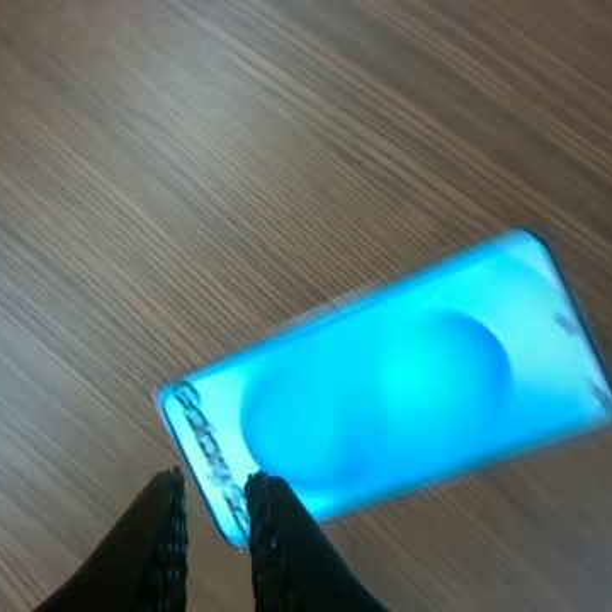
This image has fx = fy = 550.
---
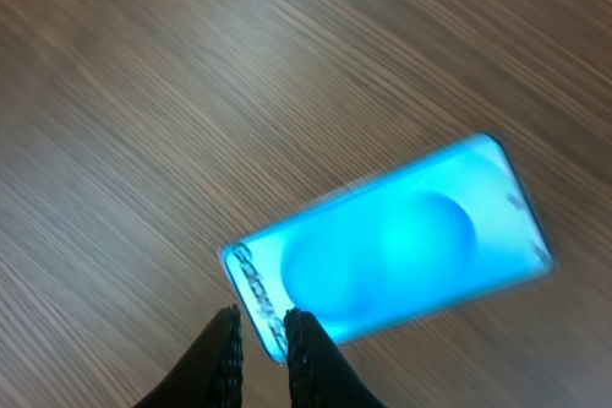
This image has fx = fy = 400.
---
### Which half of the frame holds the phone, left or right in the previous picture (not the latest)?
right

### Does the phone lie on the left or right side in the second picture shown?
right

